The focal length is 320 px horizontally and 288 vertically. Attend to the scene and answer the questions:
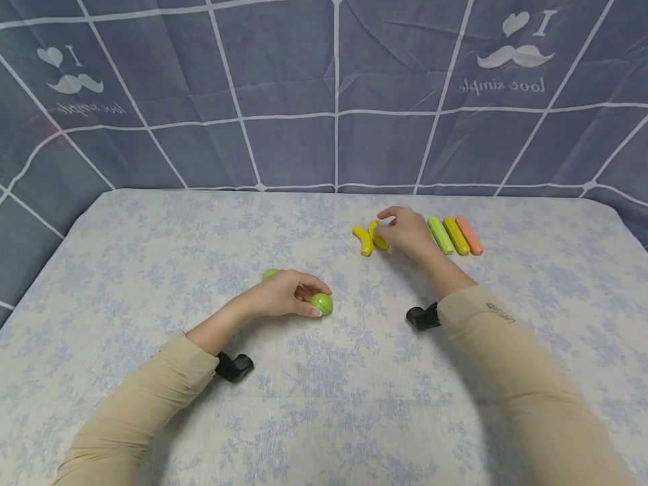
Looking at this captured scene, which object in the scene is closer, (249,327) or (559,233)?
(249,327)

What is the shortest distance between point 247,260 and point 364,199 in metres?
0.264

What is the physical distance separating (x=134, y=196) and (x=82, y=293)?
24.1cm

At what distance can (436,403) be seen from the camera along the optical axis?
1.330ft

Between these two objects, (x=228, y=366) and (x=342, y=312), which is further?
(x=342, y=312)

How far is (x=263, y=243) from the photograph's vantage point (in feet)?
1.843

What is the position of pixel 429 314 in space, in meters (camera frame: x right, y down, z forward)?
(0.137, 0.104, 0.433)

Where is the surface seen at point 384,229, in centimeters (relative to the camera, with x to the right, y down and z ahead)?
(8.8, -2.2, 48.3)

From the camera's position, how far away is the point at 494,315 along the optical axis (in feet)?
1.148

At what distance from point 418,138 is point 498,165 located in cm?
17.0

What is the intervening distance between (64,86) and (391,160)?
0.543m

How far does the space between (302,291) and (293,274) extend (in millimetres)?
61

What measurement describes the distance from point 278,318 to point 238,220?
0.767ft

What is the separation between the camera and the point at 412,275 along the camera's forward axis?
525mm

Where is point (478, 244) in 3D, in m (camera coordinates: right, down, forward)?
(0.258, 0.002, 0.565)

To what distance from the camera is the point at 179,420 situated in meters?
0.374

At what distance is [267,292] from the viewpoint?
15.64 inches

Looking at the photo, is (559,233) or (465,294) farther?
(559,233)

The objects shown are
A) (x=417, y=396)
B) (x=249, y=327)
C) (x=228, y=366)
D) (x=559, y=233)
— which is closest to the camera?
(x=228, y=366)

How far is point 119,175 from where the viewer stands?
0.608 meters

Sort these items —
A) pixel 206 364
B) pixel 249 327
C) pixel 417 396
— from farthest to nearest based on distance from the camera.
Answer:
pixel 249 327 > pixel 417 396 > pixel 206 364

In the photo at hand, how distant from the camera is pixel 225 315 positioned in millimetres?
362

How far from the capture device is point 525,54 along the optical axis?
44.3 cm
